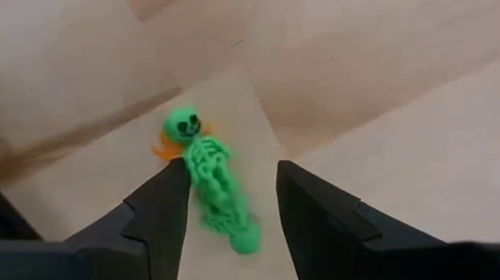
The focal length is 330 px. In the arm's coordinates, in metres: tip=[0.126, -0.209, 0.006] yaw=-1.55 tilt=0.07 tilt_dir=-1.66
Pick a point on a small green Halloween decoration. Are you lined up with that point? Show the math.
Small green Halloween decoration: at (205, 153)
Where the gripper would land: (232, 164)
Error right in the picture ≈ -0.010 m
Error up in the picture ≈ 0.005 m
Picture right, in the arm's axes = (cos(yaw), sin(yaw)) = (cos(-1.55), sin(-1.55)) = (0.021, -1.000)
Picture up, in the arm's axes = (-sin(yaw), cos(yaw)) = (1.000, 0.021)
Move = error right * picture right + error up * picture up = -0.010 * (0.021, -1.000) + 0.005 * (1.000, 0.021) = (0.005, 0.010) m
Target = tip + move = (0.126, -0.209) + (0.005, 0.010) = (0.131, -0.199) m
Length of the move = sqrt(0.005^2 + 0.010^2) = 0.011 m
Lined up (within 0.02 m)? 0.011 < 0.02, so yes
